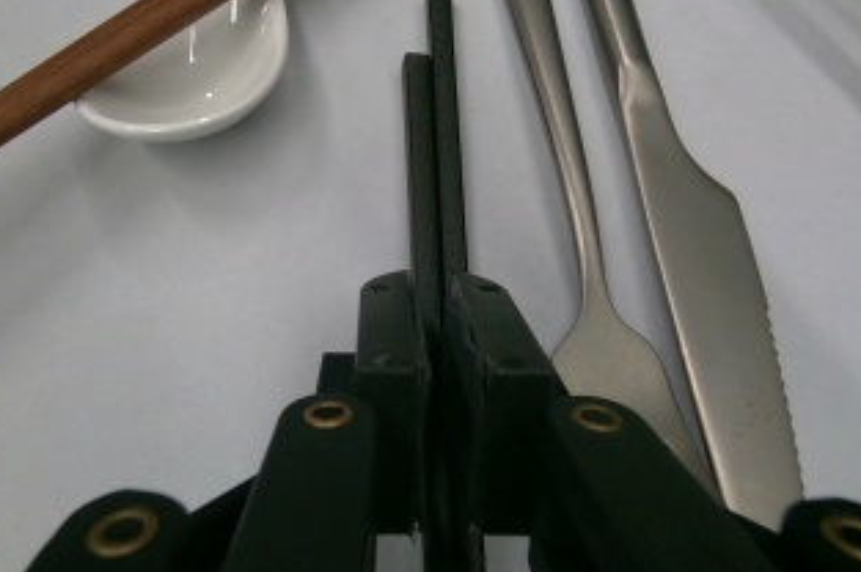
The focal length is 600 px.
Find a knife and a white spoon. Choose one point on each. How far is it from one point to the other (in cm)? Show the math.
Knife: pixel (713, 292), depth ≈ 11.7 cm
White spoon: pixel (196, 83), depth ≈ 12.5 cm
Difference in the image plane ≈ 11.3 cm
Depth difference = 12.5 − 11.7 = 0.8 cm
Distance = √(difference in the image plane² + depth difference²) = √(11.3² + 0.8²) = 11.3 cm
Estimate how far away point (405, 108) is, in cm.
13.9
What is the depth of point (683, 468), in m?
0.06
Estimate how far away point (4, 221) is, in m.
0.13
